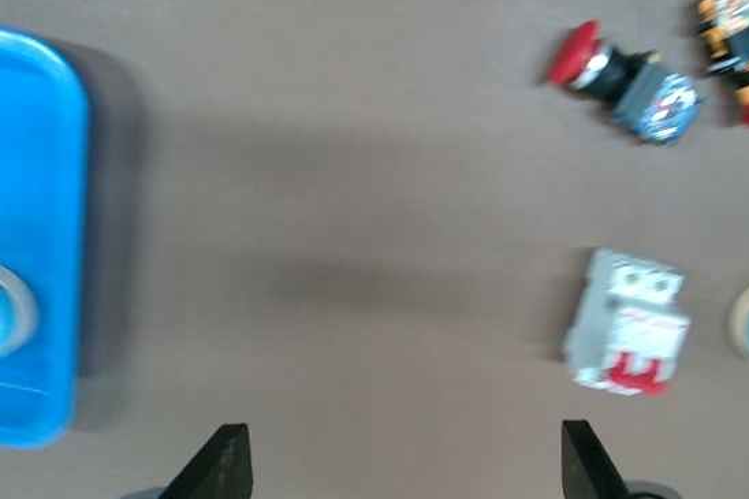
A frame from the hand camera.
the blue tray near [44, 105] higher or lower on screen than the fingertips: higher
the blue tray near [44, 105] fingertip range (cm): 30.7
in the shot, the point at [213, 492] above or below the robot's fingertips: below
